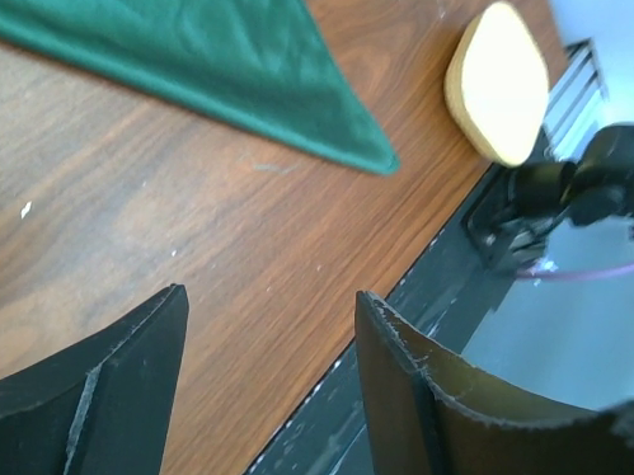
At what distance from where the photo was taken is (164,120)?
30.5 cm

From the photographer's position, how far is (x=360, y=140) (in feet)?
1.32

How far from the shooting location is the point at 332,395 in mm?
399

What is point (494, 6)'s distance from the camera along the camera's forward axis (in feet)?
1.58

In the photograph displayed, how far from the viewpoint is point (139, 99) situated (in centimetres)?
29.4

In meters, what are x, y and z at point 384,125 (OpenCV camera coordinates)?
(0.059, -0.099, 0.435)

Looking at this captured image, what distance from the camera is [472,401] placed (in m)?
0.07

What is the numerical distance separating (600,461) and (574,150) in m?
0.72

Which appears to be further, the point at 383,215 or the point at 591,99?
the point at 591,99

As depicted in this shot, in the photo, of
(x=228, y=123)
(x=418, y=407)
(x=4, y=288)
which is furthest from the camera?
(x=228, y=123)

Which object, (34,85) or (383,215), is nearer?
(34,85)

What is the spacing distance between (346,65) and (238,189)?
0.488 feet

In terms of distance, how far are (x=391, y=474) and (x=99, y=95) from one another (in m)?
0.26

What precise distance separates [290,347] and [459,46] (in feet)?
1.07

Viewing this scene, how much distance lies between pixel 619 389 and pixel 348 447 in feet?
1.85

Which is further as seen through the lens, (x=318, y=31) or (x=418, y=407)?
(x=318, y=31)

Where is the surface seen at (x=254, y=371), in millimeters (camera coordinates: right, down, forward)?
(-44, 95, 353)

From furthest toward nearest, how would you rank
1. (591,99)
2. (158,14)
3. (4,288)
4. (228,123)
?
(591,99) → (228,123) → (158,14) → (4,288)

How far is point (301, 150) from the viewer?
0.38 meters

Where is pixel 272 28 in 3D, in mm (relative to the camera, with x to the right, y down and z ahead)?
(-33, -153, 353)

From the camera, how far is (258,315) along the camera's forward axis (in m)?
0.35

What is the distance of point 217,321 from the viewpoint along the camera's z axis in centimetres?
33.4

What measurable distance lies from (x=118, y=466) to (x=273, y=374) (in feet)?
0.92
